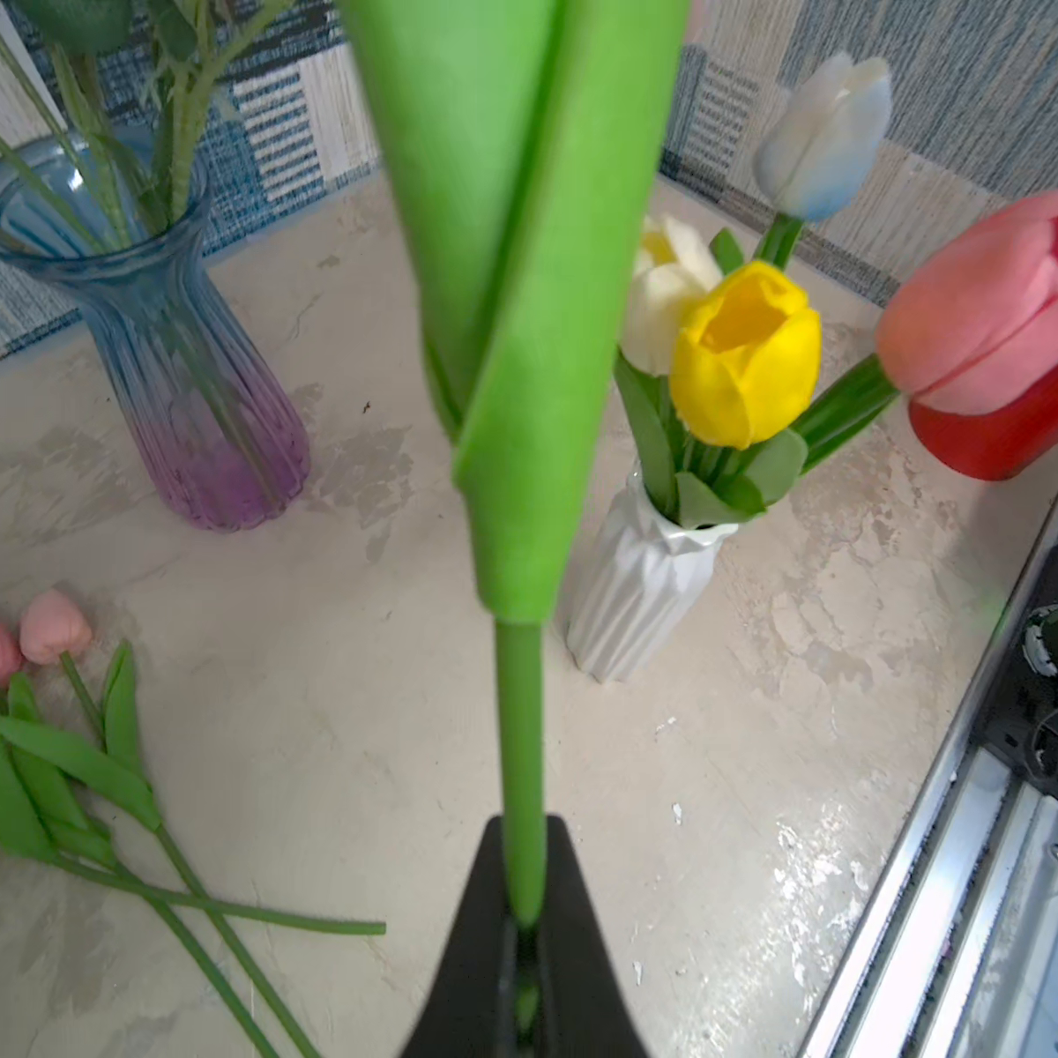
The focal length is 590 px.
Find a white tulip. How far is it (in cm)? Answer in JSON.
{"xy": [817, 152], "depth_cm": 19.1}
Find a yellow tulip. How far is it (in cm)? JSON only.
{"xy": [747, 350], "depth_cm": 11.8}
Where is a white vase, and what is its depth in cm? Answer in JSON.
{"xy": [641, 582], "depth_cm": 27.9}
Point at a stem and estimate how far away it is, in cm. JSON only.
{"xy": [517, 637], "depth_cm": 5.8}
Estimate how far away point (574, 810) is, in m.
0.361
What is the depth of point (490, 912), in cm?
7.3
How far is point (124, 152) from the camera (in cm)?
26.9
